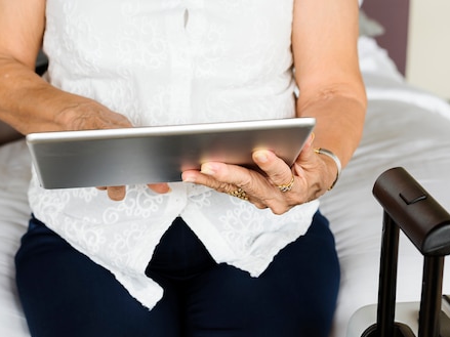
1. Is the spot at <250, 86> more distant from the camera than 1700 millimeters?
no
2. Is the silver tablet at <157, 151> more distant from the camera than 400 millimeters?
yes
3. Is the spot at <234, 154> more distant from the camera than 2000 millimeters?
no
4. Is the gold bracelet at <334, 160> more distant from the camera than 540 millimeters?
yes
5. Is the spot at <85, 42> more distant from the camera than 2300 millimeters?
no
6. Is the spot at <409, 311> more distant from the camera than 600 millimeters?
yes
